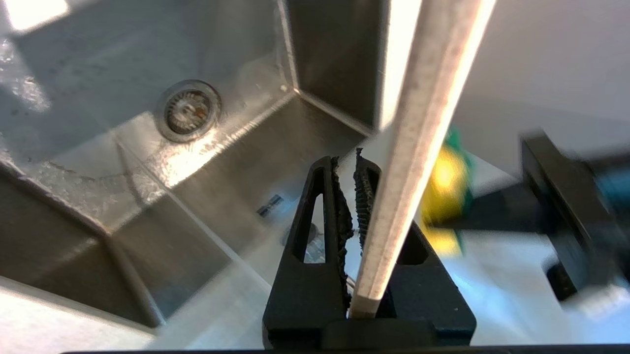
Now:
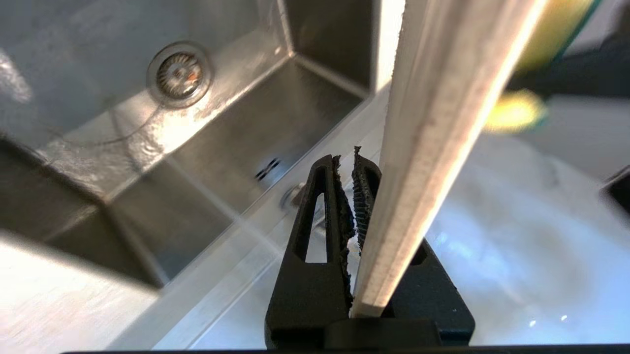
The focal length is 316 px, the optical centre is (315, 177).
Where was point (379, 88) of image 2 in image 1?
[382, 126]
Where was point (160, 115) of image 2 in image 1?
[165, 149]
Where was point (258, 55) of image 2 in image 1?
[264, 91]
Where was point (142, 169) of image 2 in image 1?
[145, 201]
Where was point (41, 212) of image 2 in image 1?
[40, 247]
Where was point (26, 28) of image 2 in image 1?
[44, 70]
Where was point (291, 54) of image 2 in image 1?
[296, 91]
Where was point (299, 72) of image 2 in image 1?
[304, 109]
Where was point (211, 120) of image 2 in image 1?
[217, 154]
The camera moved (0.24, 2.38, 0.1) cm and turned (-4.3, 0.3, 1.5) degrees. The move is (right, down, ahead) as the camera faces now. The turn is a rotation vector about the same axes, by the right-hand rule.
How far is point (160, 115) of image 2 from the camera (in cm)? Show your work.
Same point in image 1: (165, 149)
Lens distortion: small
With the camera's turn undone = (165, 149) rotated by (4.3, -0.3, -1.5) degrees = (161, 129)
Disparity in y = 129 - 115 = 14 px
Pixels from centre = 129 - 177 = -48 px
Depth = (focal length · move down - pixels from centre · move ahead) / disparity = (316 · 2.38 - (-48) · 0.1) / 14 = (752.08 - (-4.8)) / 14 = 756.88 / 14 = 54.1 cm
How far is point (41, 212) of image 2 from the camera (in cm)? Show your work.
Same point in image 1: (40, 247)
Lens distortion: small
With the camera's turn undone = (40, 247) rotated by (4.3, -0.3, -1.5) degrees = (43, 230)
Disparity in y = 230 - 212 = 18 px
Pixels from centre = 230 - 177 = 53 px
Depth = (focal length · move down - pixels from centre · move ahead) / disparity = (316 · 2.38 - 53 · 0.1) / 18 = (752.08 - 5.3) / 18 = 746.78 / 18 = 41.5 cm
